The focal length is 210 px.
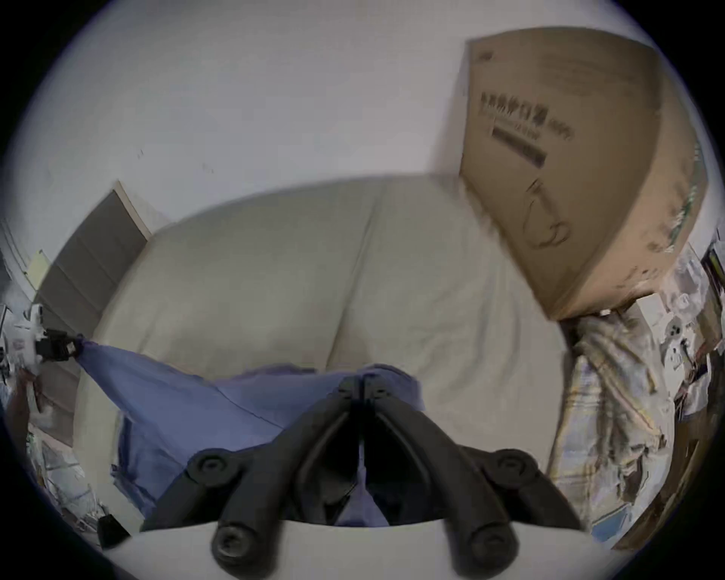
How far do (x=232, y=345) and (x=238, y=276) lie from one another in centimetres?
17.1

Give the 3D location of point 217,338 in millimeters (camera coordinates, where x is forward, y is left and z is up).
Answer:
(334, 269, -90)

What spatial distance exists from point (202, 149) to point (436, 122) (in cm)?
82.8

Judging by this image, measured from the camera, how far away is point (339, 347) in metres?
0.310

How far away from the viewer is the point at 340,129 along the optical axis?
0.552 meters

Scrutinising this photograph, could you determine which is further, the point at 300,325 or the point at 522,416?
the point at 300,325

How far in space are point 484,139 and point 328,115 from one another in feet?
1.531

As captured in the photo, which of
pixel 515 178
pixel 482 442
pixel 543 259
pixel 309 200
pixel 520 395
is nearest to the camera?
pixel 482 442

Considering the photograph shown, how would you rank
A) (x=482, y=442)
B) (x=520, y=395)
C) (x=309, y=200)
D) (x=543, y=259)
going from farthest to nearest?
(x=309, y=200)
(x=543, y=259)
(x=520, y=395)
(x=482, y=442)

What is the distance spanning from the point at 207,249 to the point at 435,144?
2.613ft

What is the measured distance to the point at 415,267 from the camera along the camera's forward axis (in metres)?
0.391

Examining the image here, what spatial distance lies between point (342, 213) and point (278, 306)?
295 mm

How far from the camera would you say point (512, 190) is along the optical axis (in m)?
0.374

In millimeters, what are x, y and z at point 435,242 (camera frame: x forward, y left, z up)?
(429, -155, 100)

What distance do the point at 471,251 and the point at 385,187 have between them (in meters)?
0.347

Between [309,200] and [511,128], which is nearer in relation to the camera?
[511,128]

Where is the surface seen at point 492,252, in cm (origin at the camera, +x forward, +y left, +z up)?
(40.3, -28.0, 8.2)

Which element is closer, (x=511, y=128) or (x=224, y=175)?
(x=511, y=128)

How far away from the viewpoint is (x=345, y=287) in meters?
0.377

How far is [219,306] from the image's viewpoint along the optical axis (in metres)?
0.381

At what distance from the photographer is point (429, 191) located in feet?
1.877

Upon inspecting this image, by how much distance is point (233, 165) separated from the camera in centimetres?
60.8

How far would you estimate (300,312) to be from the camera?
1.162 ft
